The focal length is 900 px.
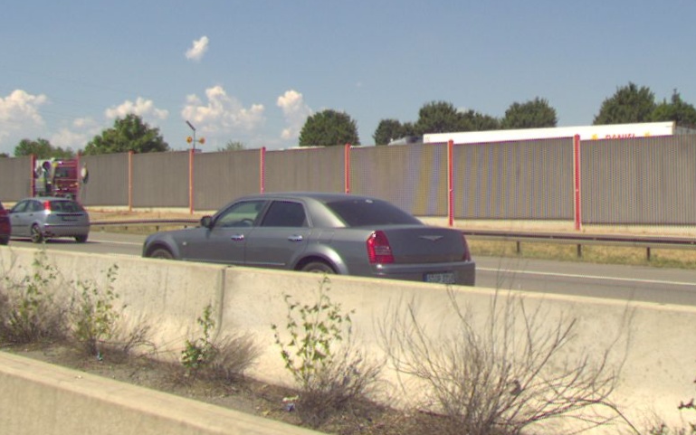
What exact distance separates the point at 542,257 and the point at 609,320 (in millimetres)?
1769

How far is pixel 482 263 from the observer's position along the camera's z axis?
8.80 m

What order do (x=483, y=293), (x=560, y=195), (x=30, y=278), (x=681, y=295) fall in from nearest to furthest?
(x=483, y=293)
(x=30, y=278)
(x=681, y=295)
(x=560, y=195)

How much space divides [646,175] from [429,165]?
9897 millimetres

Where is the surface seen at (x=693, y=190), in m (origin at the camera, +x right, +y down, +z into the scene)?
(11.67, -0.89, 29.72)

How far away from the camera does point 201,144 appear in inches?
2146

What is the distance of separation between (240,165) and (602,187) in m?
20.7

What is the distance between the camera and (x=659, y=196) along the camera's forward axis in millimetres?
30544

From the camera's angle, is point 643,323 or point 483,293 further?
point 643,323

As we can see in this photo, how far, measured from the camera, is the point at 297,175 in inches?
1716

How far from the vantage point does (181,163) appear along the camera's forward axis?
50.2 m

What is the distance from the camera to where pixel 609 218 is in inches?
1259

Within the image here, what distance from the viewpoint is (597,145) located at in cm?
3222

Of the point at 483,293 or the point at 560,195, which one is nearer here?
the point at 483,293

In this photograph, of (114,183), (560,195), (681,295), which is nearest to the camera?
(681,295)

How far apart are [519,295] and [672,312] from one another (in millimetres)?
3894

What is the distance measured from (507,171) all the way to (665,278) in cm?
1650

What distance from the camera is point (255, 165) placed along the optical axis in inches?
1803

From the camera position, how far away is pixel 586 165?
32594 mm

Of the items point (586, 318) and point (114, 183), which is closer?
point (586, 318)

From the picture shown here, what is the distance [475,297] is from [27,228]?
1867 centimetres

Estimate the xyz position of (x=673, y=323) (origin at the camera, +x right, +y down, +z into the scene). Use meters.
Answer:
(3.94, 1.24, 10.75)

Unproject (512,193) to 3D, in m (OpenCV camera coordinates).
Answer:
(6.44, -0.93, 34.82)
